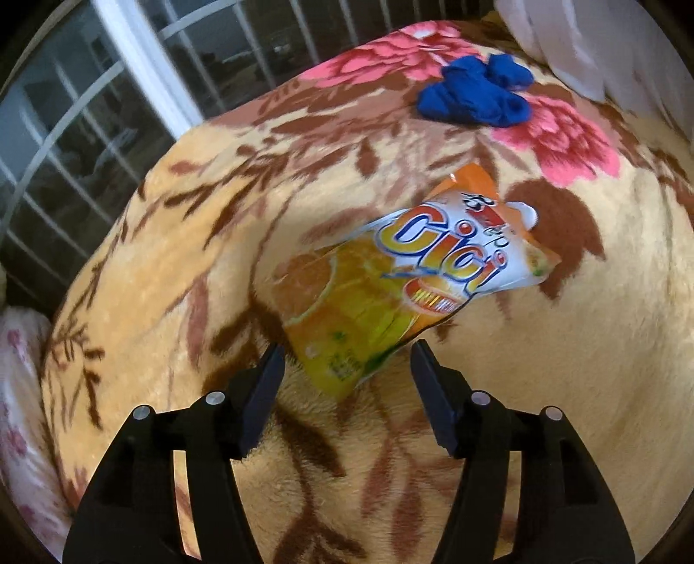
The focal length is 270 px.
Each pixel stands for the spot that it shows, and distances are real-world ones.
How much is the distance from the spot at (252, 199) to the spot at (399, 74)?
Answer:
Around 27.9 cm
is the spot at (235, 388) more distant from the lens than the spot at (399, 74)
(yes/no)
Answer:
No
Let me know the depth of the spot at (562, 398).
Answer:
Around 9.7 cm
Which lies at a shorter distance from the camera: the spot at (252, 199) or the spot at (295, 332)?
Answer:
The spot at (295, 332)
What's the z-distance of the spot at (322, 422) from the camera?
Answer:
Around 11.8 cm
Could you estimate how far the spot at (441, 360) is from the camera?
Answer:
Around 12.4 cm
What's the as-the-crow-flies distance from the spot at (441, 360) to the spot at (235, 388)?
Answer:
Around 9.5 cm
